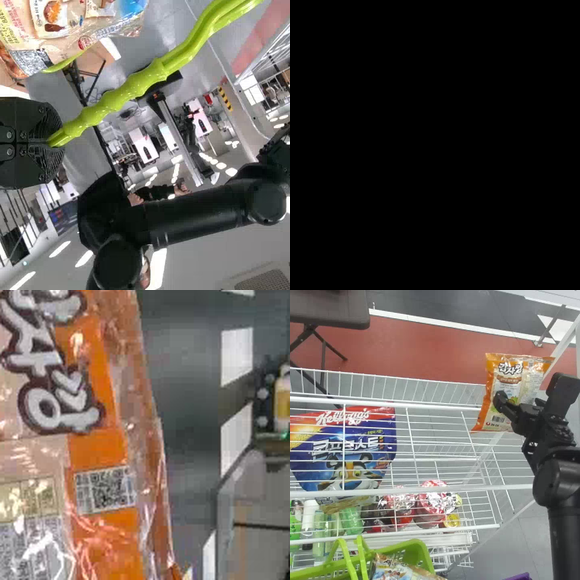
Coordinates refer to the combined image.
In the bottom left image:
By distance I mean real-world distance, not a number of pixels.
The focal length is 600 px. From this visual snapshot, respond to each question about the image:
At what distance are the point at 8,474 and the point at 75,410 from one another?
0.097ft

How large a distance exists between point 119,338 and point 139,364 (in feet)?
0.039

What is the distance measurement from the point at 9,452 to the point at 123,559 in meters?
0.049

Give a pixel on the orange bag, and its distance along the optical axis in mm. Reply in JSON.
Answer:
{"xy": [59, 394], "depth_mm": 190}

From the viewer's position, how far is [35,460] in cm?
18.5

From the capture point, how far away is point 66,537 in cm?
18.3

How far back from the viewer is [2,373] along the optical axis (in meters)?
0.187

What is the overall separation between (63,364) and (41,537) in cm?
5.6

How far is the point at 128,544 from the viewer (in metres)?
0.185

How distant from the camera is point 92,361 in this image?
0.195 m

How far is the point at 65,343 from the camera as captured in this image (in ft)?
0.637

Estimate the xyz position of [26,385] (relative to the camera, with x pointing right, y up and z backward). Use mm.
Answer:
(-38, 16, -189)

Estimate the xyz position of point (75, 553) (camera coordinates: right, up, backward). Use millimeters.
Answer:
(-22, -38, -184)

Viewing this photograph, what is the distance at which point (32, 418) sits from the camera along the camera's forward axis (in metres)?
0.188

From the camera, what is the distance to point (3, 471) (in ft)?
0.594
